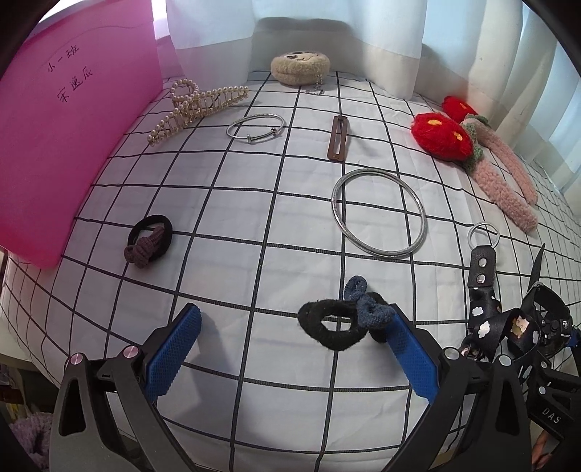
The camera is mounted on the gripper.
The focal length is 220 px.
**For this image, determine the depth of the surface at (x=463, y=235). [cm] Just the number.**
13.6

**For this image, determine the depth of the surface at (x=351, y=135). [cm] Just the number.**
17.8

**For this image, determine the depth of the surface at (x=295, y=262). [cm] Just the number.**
12.5

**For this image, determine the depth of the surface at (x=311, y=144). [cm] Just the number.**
17.0

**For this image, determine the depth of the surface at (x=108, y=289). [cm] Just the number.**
11.2

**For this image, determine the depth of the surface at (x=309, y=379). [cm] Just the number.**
9.7

